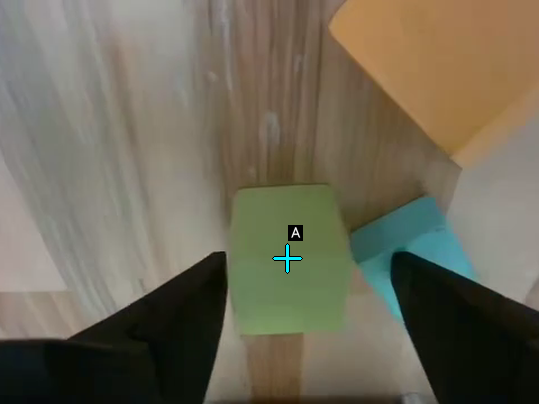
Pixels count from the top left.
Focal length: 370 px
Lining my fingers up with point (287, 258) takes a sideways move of 0.3 inches to the left.
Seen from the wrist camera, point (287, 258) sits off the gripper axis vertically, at 0.7 inches up.
